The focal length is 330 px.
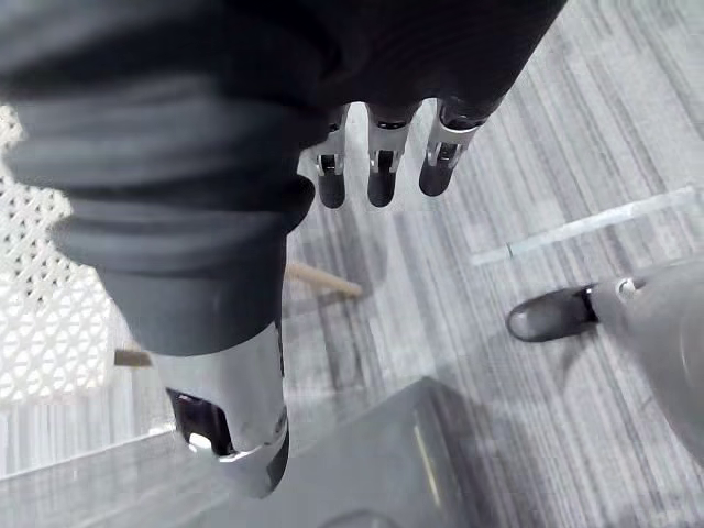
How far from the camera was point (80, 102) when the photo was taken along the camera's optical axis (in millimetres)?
41

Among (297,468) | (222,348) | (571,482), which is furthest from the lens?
(571,482)

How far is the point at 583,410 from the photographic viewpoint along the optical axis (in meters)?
0.49

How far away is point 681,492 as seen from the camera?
0.43 metres

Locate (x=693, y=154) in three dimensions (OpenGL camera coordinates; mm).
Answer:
(532, 187, -491)

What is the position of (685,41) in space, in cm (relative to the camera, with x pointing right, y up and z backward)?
(55.4, 38.2, -51.0)

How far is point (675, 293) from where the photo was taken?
0.21 metres

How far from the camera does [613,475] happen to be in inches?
18.31

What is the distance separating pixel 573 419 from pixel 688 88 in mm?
548

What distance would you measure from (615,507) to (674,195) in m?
0.47

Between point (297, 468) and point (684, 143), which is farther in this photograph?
point (684, 143)

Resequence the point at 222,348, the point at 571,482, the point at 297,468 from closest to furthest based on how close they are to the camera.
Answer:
the point at 222,348, the point at 297,468, the point at 571,482

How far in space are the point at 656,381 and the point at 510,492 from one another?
0.37 metres

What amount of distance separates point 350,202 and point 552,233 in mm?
375

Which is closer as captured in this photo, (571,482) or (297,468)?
(297,468)

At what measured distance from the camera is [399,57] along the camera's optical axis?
0.205 feet

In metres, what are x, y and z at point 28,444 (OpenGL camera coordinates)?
(-1.074, -0.572, -1.110)

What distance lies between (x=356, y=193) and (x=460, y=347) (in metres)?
0.37

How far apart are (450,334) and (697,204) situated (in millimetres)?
409

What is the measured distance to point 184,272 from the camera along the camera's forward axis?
0.172ft

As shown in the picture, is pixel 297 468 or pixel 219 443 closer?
pixel 219 443

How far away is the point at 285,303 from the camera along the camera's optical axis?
2.391 feet

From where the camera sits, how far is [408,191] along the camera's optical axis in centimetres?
65.4
